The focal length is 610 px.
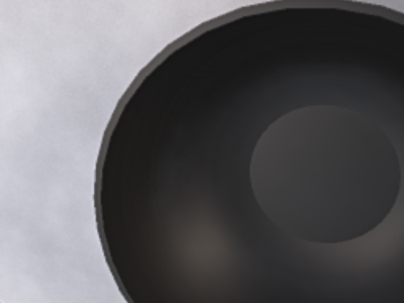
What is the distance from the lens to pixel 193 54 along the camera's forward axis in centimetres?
22.5

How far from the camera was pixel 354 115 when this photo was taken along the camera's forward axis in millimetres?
257

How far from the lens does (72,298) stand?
1.125 ft

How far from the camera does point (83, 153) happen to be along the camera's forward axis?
308mm

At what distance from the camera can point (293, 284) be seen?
28.1cm

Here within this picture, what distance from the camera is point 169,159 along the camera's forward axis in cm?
26.5

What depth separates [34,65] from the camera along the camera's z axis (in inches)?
11.82
